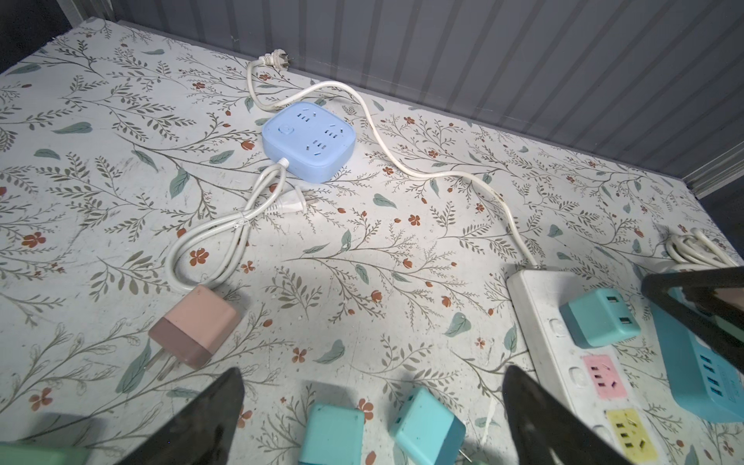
**If the teal plug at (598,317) were moved to the right, would it end up farther from the gripper? Answer yes or no.**
yes

**From the camera's view, to reach the blue cube socket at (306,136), which way must the teal plug travel horizontally?**
left

**which way does the teal plug move in the image to get to the blue cube socket, up or down?**
up

